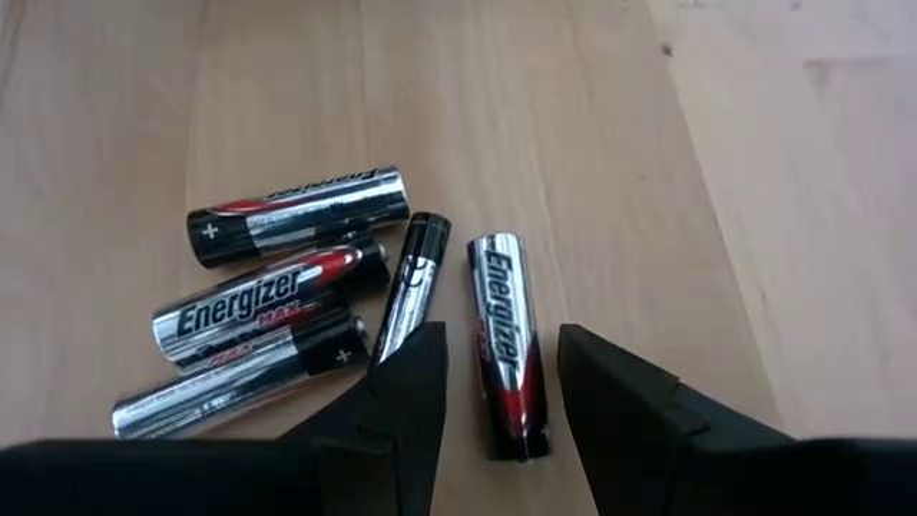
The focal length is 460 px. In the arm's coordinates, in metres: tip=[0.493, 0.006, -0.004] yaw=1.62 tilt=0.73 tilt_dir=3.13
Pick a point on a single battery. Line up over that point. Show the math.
Single battery: pixel (505, 337)
Going straight down, the gripper lands at: (506, 339)
Offset right in the image: about -0.002 m
Offset up in the image: about -0.001 m
Image right, in the arm's axes = (cos(yaw), sin(yaw)) = (cos(1.62), sin(1.62)) = (-0.049, 0.999)
Image up, in the arm's axes = (-sin(yaw), cos(yaw)) = (-0.999, -0.049)
Move = offset right * image right + offset up * image up = -0.002 * (-0.049, 0.999) + (-0.001) * (-0.999, -0.049) = (0.001, -0.002) m
Goal = tip + move = (0.493, 0.006) + (0.001, -0.002) = (0.494, 0.004) m
Length of the move = sqrt(0.001^2 + (-0.002)^2) = 0.002 m
Lined up before the move (within 0.02 m)? 0.002 < 0.02, so yes
